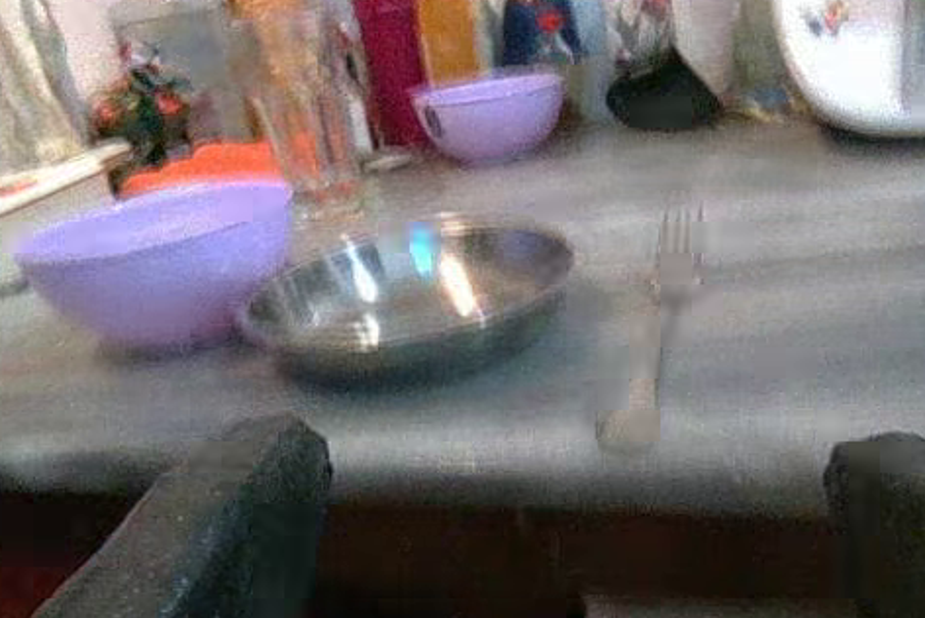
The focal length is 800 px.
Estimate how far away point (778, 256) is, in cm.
39.1
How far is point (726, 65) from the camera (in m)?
0.755
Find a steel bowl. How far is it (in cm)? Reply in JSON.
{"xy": [402, 297], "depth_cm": 40.0}
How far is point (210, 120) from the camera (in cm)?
86.0
